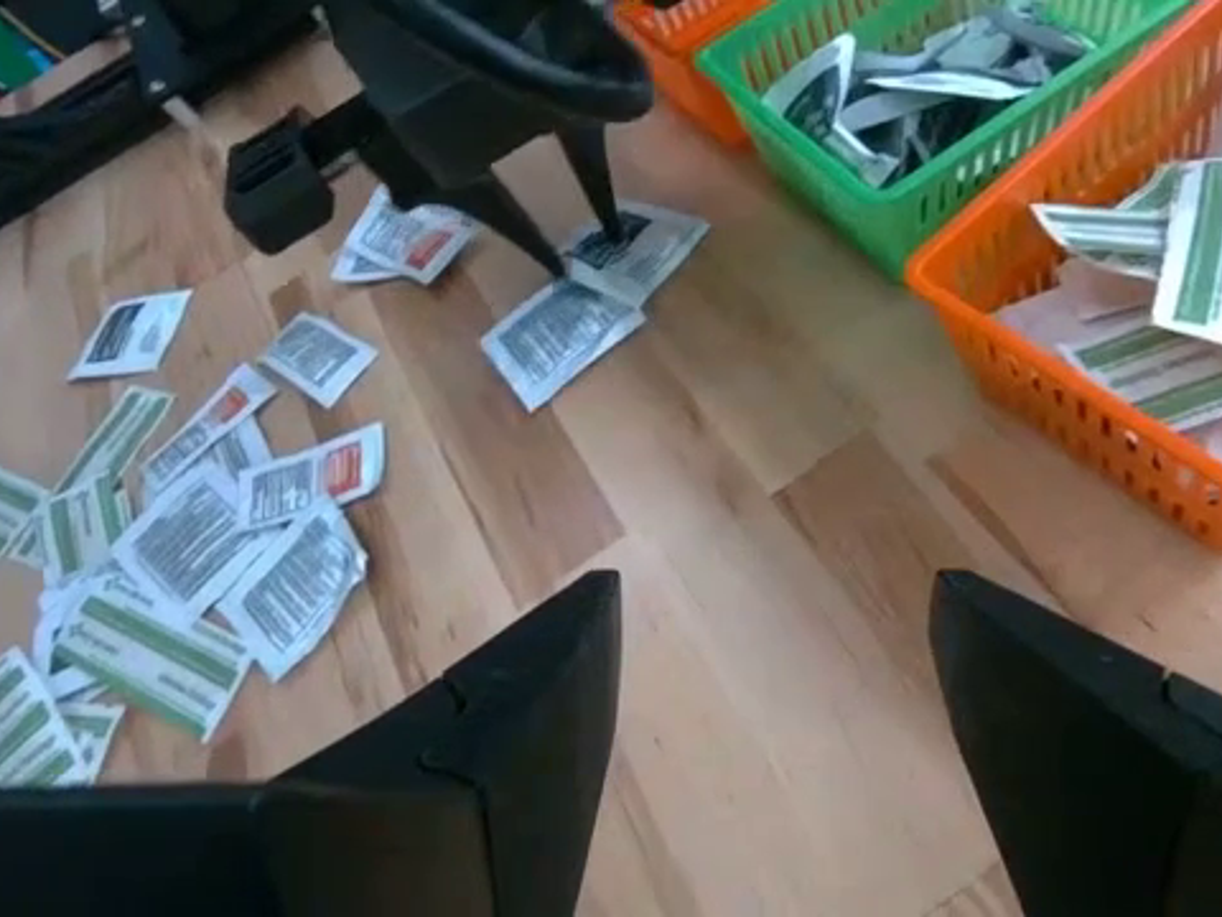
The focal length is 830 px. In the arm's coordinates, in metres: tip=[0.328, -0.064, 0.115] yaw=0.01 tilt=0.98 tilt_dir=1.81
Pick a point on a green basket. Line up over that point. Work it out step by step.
Green basket: at (894, 215)
Going straight down, the gripper lands at: (910, 786)
Error right in the image ≈ 0.021 m
Error up in the image ≈ 0.146 m
Image right, in the arm's axes = (cos(yaw), sin(yaw)) = (cos(0.01), sin(0.01)) = (1.000, 0.010)
Image up, in the arm's axes = (-sin(yaw), cos(yaw)) = (-0.010, 1.000)
Move = error right * image right + error up * image up = 0.021 * (1.000, 0.010) + 0.146 * (-0.010, 1.000) = (0.020, 0.146) m
Target = tip + move = (0.328, -0.064) + (0.020, 0.146) = (0.348, 0.082) m
Distance to move = sqrt(0.020^2 + 0.146^2) = 0.147 m
Already lined up (within 0.02 m)? 0.147 >= 0.02, so no
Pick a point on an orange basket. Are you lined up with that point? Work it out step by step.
Orange basket: at (981, 266)
Going straight down, the gripper lands at: (910, 786)
Error right in the image ≈ 0.042 m
Error up in the image ≈ 0.130 m
Image right, in the arm's axes = (cos(yaw), sin(yaw)) = (cos(0.01), sin(0.01)) = (1.000, 0.010)
Image up, in the arm's axes = (-sin(yaw), cos(yaw)) = (-0.010, 1.000)
Move = error right * image right + error up * image up = 0.042 * (1.000, 0.010) + 0.130 * (-0.010, 1.000) = (0.041, 0.130) m
Target = tip + move = (0.328, -0.064) + (0.041, 0.130) = (0.369, 0.066) m
Distance to move = sqrt(0.041^2 + 0.130^2) = 0.136 m
Lined up (within 0.02 m)? 0.136 >= 0.02, so no
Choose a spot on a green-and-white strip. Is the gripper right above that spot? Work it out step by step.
Green-and-white strip: at (171, 666)
Going straight down, the gripper lands at: (910, 786)
Error right in the image ≈ -0.253 m
Error up in the image ≈ 0.055 m
Image right, in the arm's axes = (cos(yaw), sin(yaw)) = (cos(0.01), sin(0.01)) = (1.000, 0.010)
Image up, in the arm's axes = (-sin(yaw), cos(yaw)) = (-0.010, 1.000)
Move = error right * image right + error up * image up = -0.253 * (1.000, 0.010) + 0.055 * (-0.010, 1.000) = (-0.254, 0.052) m
Target = tip + move = (0.328, -0.064) + (-0.254, 0.052) = (0.074, -0.012) m
Distance to move = sqrt((-0.254)^2 + 0.052^2) = 0.259 m
Lined up (within 0.02 m)? 0.259 >= 0.02, so no
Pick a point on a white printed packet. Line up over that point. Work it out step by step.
White printed packet: at (334, 469)
Going straight down, the gripper lands at: (910, 786)
Error right in the image ≈ -0.203 m
Error up in the image ≈ 0.127 m
Image right, in the arm's axes = (cos(yaw), sin(yaw)) = (cos(0.01), sin(0.01)) = (1.000, 0.010)
Image up, in the arm's axes = (-sin(yaw), cos(yaw)) = (-0.010, 1.000)
Move = error right * image right + error up * image up = -0.203 * (1.000, 0.010) + 0.127 * (-0.010, 1.000) = (-0.204, 0.125) m
Target = tip + move = (0.328, -0.064) + (-0.204, 0.125) = (0.124, 0.061) m
Distance to move = sqrt((-0.204)^2 + 0.125^2) = 0.239 m
Already lined up (within 0.02 m)? 0.239 >= 0.02, so no
